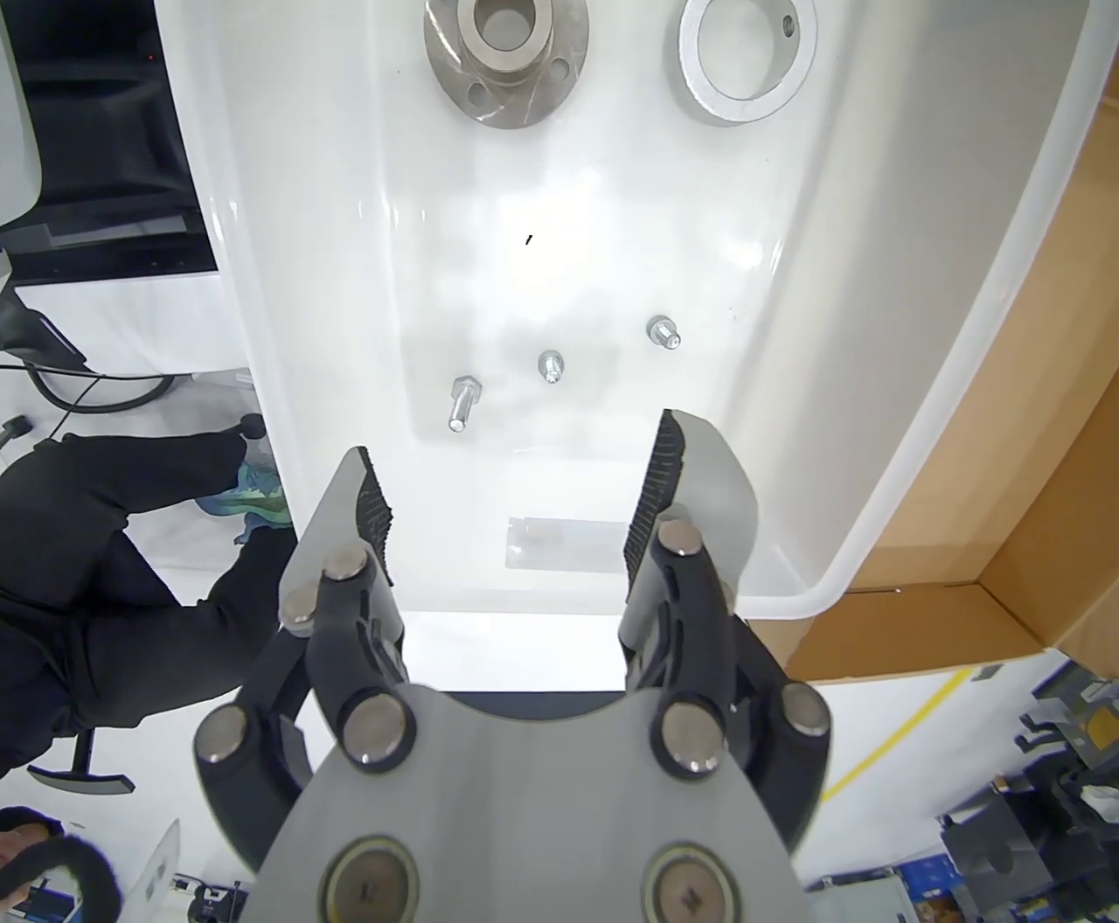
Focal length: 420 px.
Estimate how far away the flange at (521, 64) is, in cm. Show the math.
True span ~ 5.3 cm
Endpoints: (431, 64), (583, 64)
Span in the image = 583 - 431 = 152 px
Distance = focal length * true span / span in the image = 420 * 5.3 / 152 = 14.6 cm
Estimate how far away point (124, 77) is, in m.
0.429
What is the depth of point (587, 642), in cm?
33.0
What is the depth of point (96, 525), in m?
0.618
